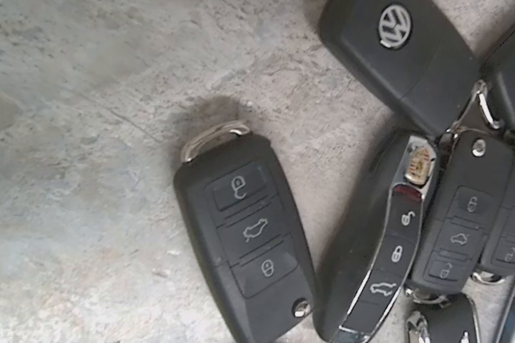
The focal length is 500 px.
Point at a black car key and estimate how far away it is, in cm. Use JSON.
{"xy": [233, 190], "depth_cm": 14.6}
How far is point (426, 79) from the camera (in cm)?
16.8
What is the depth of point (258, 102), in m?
0.16
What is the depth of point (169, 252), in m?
0.16
